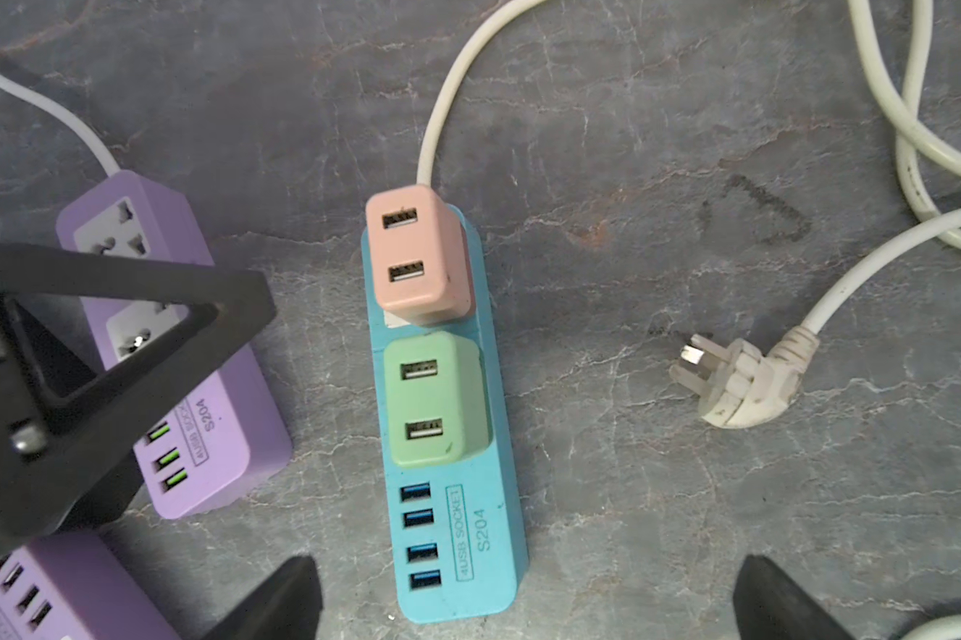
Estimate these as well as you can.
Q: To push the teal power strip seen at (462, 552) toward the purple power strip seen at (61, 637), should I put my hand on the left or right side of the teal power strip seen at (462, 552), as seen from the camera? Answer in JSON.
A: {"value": "right"}
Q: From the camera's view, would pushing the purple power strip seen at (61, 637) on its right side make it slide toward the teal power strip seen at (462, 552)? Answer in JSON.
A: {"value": "no"}
